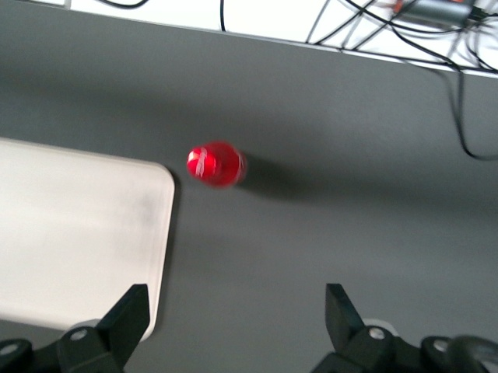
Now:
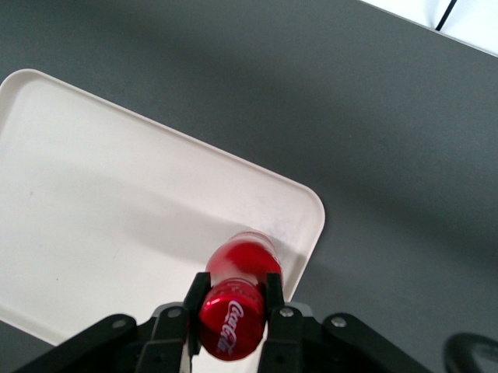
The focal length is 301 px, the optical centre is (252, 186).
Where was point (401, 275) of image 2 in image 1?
[238, 210]
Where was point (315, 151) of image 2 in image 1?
[156, 139]
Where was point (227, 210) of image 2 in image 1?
[107, 196]
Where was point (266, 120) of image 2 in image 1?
[116, 126]
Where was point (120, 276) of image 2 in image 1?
[47, 261]
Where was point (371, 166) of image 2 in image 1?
[197, 139]
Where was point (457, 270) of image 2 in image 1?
[275, 197]
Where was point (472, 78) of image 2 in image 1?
[250, 59]
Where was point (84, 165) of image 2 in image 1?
[0, 190]
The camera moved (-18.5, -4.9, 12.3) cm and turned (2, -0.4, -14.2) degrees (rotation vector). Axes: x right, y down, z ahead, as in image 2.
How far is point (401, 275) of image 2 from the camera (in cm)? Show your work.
Match in image 1: (238, 210)
Lens distortion: small
Corrected for the turn = (238, 210) rotated by (-2, 0.4, 14.2) degrees = (233, 217)
Disparity in x = 233 − 401 = -168 px
Pixels from centre = 233 − 252 = -19 px
Depth = (focal length × move right − pixels from centre × move ahead) / disparity = (301 × (-18.5) − (-19) × 12.3) / (-168) = (-5568.5 − (-233.7)) / (-168) = -5334.8 / (-168) = 31.8 cm
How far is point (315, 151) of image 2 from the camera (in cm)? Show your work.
Match in image 1: (156, 139)
Lens distortion: small
Corrected for the turn = (156, 139) rotated by (-2, 0.4, 14.2) degrees = (172, 128)
Disparity in x = 172 − 315 = -143 px
Pixels from centre = 172 − 252 = -80 px
Depth = (focal length × move right − pixels from centre × move ahead) / disparity = (301 × (-18.5) − (-80) × 12.3) / (-143) = (-5568.5 − (-984)) / (-143) = -4584.5 / (-143) = 32.1 cm
